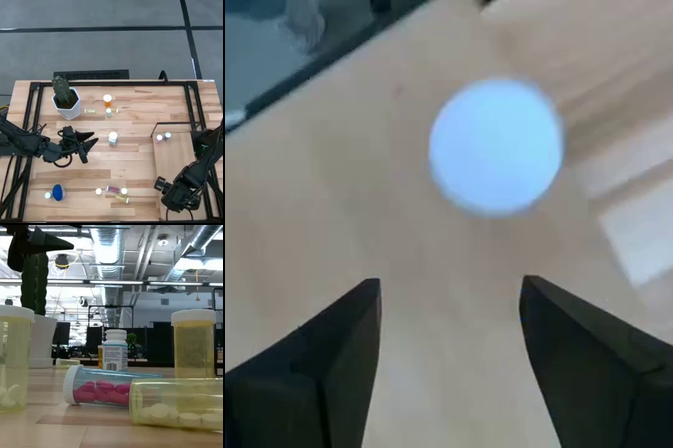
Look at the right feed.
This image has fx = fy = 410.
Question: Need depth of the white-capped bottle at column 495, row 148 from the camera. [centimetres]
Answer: about 8.0 cm

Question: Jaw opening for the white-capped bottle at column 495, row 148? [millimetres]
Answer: about 26 mm

